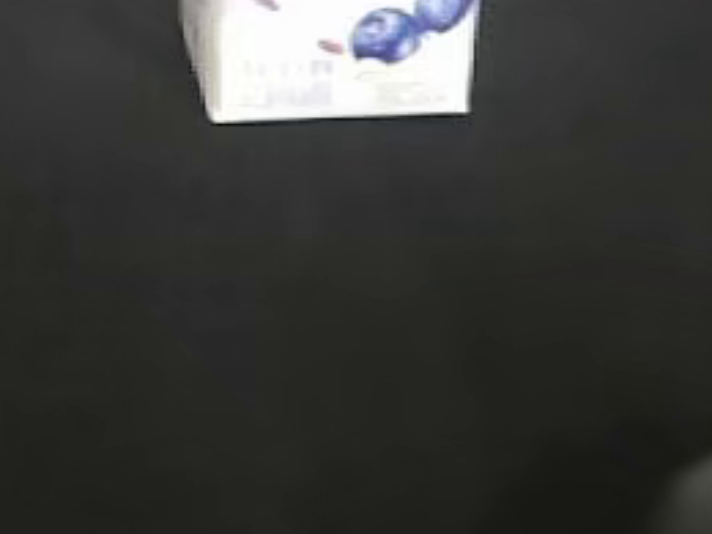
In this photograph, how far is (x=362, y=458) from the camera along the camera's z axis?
0.19m

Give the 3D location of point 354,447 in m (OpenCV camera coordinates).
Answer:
(0.000, 0.026, 0.194)

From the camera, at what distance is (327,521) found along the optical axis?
181 mm

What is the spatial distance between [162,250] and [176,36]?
8.4 cm

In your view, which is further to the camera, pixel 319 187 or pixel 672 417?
pixel 319 187

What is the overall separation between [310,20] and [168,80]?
37mm

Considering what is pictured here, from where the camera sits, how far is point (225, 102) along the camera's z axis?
0.883 ft

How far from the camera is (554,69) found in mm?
306

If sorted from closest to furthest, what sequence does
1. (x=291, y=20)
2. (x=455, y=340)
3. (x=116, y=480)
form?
(x=116, y=480)
(x=455, y=340)
(x=291, y=20)

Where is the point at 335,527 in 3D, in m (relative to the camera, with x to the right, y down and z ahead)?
(-0.003, 0.035, 0.180)

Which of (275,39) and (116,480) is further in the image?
(275,39)

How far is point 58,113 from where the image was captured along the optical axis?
26.8 centimetres

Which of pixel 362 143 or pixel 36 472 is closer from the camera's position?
pixel 36 472

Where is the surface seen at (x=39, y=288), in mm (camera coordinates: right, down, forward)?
(-51, 4, 219)

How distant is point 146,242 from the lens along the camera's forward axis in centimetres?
23.3

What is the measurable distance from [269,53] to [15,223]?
62mm

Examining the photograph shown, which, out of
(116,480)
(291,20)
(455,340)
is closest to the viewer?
(116,480)

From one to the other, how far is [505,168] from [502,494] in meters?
0.09

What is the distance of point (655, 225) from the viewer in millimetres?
253

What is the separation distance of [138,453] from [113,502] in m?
0.01

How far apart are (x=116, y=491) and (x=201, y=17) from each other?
120mm

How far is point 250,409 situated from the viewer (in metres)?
0.20

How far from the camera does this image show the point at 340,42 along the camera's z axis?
0.27m
